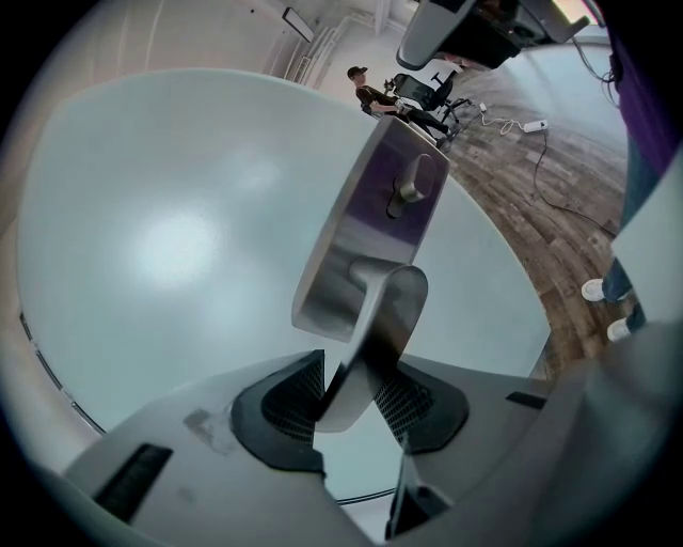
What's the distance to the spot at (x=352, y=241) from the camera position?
~105 millimeters
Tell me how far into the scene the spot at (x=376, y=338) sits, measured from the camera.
~67 millimeters
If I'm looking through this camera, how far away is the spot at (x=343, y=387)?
~67 millimeters
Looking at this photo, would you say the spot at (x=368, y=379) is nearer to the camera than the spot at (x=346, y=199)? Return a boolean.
true
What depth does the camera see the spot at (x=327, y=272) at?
~104 millimeters
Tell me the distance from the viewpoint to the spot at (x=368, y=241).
~107 millimeters
